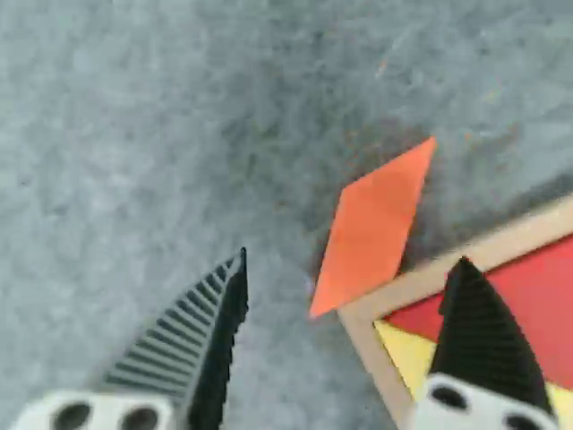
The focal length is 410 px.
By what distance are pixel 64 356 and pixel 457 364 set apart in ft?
0.56

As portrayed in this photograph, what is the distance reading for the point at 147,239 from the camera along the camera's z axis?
0.553ft

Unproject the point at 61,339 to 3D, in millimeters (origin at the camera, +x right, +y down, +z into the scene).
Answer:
(-97, 58, 183)

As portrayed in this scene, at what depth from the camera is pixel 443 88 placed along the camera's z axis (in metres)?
0.13

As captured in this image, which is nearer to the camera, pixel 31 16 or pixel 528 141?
pixel 528 141

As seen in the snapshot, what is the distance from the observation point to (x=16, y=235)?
18.1 centimetres

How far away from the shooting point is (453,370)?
80 mm

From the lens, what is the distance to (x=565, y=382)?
4.51 inches

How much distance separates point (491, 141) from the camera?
12.6 cm

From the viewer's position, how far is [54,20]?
0.572ft

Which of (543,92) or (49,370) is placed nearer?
(543,92)

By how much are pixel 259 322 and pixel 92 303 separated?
2.97 inches

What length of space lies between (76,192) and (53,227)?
20mm

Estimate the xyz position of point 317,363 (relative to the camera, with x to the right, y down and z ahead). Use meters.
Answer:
(0.015, 0.059, 0.156)

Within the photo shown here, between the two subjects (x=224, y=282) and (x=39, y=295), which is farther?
(x=39, y=295)

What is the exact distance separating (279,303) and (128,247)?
0.07 m

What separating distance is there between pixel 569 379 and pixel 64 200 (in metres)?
0.19

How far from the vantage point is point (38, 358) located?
187 millimetres

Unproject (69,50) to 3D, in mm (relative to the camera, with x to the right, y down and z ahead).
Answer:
(-88, -67, 173)

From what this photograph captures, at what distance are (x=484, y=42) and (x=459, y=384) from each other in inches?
3.91

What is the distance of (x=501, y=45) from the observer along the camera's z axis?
121 mm
